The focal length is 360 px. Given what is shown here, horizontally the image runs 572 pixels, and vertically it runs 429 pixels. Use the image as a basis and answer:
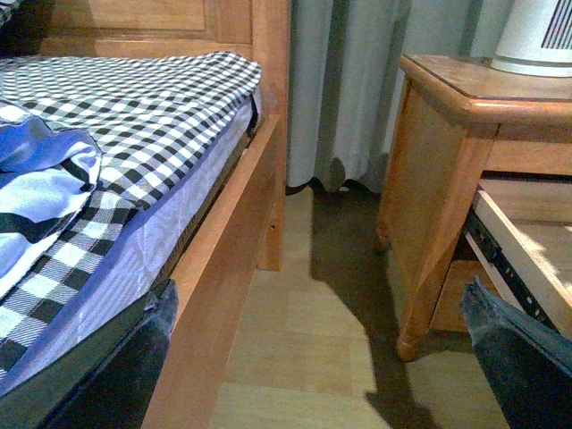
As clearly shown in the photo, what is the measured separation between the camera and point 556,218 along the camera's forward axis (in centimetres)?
46.6

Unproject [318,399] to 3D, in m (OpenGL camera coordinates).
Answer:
(0.056, -0.304, -0.601)

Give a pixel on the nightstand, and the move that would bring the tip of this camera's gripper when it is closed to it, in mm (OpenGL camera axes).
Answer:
(438, 169), offset (211, 94, -411)

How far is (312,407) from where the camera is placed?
58.9cm

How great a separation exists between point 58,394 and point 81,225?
0.14 m

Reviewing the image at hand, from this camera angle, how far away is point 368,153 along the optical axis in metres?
1.13

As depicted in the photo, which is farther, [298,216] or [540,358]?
[298,216]

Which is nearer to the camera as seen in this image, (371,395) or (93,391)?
(93,391)

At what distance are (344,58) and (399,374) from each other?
0.77m

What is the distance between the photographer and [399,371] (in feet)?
2.12

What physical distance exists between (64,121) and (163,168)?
126 millimetres

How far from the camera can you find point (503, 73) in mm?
564

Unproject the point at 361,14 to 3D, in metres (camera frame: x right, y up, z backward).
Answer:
(0.190, 0.513, -0.885)

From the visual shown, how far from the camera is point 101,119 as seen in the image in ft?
1.04

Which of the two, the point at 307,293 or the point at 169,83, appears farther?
the point at 307,293

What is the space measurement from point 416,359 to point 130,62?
28.09 inches

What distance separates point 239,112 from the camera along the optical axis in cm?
46.7

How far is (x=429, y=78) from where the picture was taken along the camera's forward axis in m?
0.54
